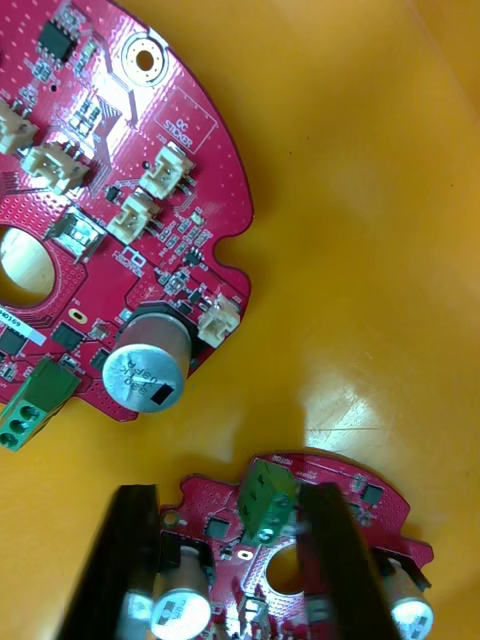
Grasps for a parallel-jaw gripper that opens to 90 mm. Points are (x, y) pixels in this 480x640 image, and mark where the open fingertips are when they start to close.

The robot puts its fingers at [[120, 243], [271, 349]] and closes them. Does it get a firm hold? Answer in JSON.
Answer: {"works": false, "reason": "slips"}

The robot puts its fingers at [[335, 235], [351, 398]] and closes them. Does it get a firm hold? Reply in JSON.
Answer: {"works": false, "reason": "misses"}

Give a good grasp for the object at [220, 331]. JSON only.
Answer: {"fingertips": [[161, 261], [199, 415]]}

